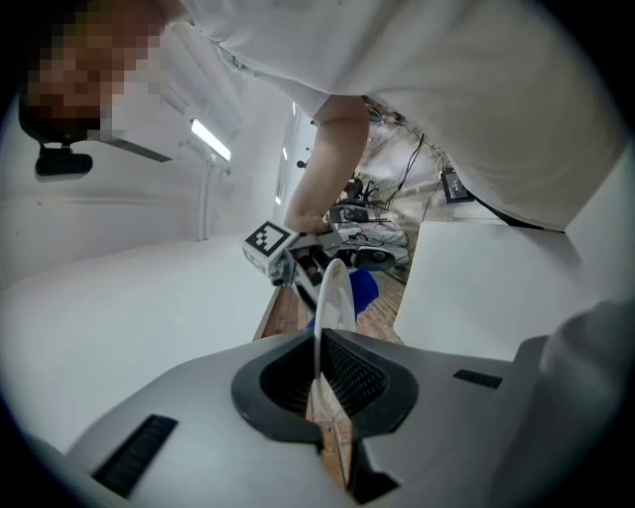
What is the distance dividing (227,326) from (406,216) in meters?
2.18

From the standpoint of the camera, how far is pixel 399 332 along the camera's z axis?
69.5 centimetres

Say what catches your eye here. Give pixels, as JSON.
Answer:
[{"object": "plate", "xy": [332, 295]}]

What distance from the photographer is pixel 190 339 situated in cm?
33.6

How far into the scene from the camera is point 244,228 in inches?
138.24

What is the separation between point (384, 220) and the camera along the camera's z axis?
2.19m

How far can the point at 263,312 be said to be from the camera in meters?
0.57

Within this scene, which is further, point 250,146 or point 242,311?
point 250,146

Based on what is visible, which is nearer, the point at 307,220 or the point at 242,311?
the point at 307,220

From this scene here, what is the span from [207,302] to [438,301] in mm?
961

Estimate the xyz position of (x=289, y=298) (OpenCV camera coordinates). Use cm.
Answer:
(-19.1, 28.9, 100.5)

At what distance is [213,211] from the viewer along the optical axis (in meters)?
2.54

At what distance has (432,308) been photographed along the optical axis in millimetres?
525

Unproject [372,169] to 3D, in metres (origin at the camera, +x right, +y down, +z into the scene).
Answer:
(1.175, -1.847, 2.804)

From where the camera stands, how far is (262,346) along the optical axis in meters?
0.08

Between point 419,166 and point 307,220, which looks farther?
point 419,166

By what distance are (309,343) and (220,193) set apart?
350.3 cm

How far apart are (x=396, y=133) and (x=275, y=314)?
3.25m
